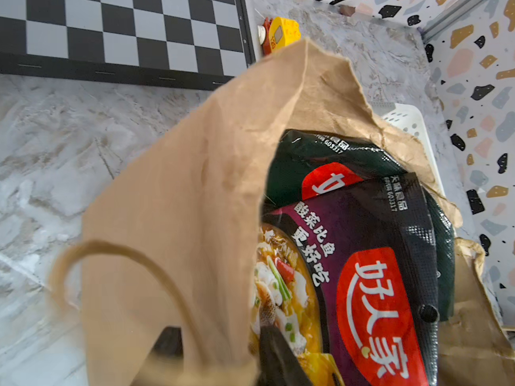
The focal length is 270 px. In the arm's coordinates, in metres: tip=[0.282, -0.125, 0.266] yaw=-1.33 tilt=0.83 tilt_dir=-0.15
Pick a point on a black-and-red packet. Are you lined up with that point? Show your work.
Black-and-red packet: at (383, 312)
Spot straight below the gripper: (224, 338)
Offset right in the picture ≈ 0.121 m
Offset up in the picture ≈ -0.002 m
Picture right, in the arm's axes = (cos(yaw), sin(yaw)) = (cos(-1.33), sin(-1.33)) = (0.238, -0.971)
Picture up, in the arm's axes = (-sin(yaw), cos(yaw)) = (0.971, 0.238)
Move = offset right × picture right + offset up × picture up = 0.121 × (0.238, -0.971) + (-0.002) × (0.971, 0.238) = (0.027, -0.118) m
Goal = tip + move = (0.282, -0.125) + (0.027, -0.118) = (0.309, -0.243) m
Distance to move = √(0.027² + (-0.118)²) = 0.121 m
Lined up (within 0.02 m)? 0.121 ≥ 0.02, so no
